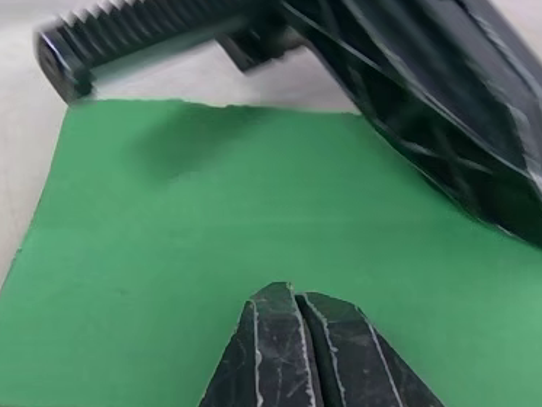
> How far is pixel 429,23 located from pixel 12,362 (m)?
Around 0.099m
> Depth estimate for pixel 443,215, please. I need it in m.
Around 0.117m
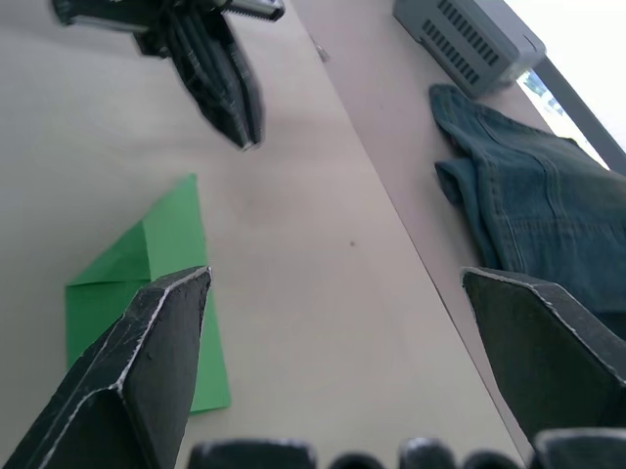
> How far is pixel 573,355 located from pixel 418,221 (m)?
Around 0.283m
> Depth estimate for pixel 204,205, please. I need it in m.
Around 0.242m
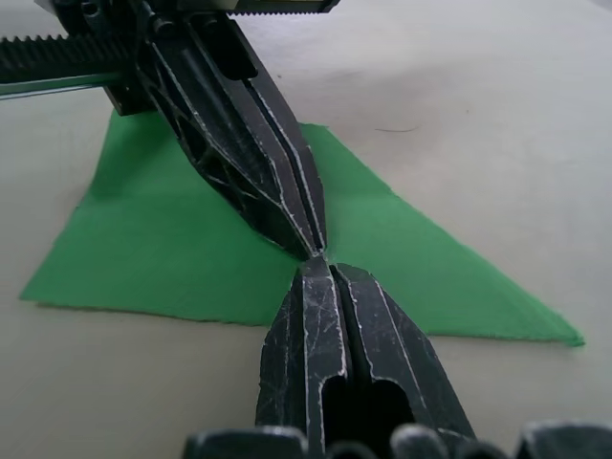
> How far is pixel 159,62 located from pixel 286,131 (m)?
Around 0.040m
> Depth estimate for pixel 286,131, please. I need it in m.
Around 0.107m
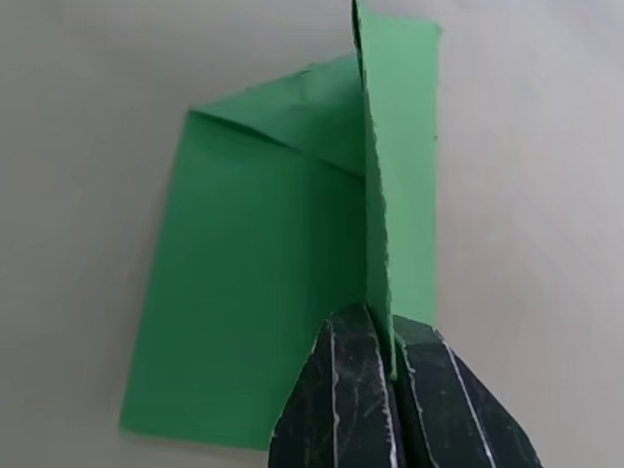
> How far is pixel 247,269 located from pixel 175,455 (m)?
Around 0.040m
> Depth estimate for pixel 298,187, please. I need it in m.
Around 0.136m
